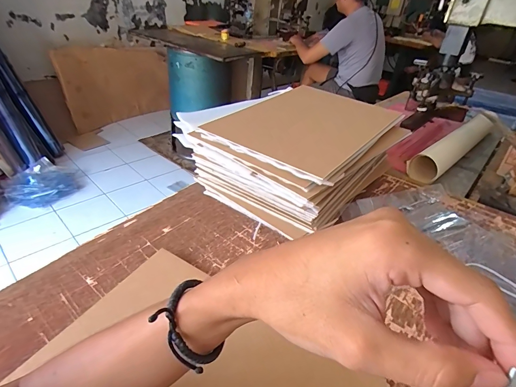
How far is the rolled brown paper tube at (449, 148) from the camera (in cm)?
82.1
